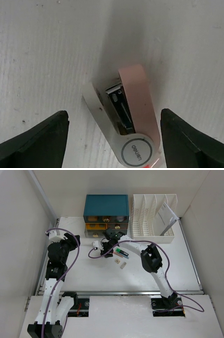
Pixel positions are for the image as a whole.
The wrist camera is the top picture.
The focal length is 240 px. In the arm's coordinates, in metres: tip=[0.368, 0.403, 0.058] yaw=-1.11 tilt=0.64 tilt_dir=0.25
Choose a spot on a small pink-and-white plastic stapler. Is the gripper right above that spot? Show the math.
Small pink-and-white plastic stapler: at (129, 118)
Spot straight below the gripper: (113, 112)
Error right in the picture ~ 0.010 m
Error up in the picture ~ -0.005 m
Picture right, in the arm's axes = (cos(yaw), sin(yaw)) = (cos(-1.11), sin(-1.11)) = (0.445, -0.896)
Picture up, in the arm's axes = (-sin(yaw), cos(yaw)) = (0.896, 0.445)
Move = error right * picture right + error up * picture up = 0.010 * (0.445, -0.896) + (-0.005) * (0.896, 0.445) = (0.000, -0.011) m
New position = tip + move = (0.368, 0.403) + (0.000, -0.011) = (0.368, 0.392) m
Distance to move = sqrt(0.000**2 + (-0.011)**2) = 0.011 m
Lined up (within 0.02 m)? 0.011 < 0.02, so yes
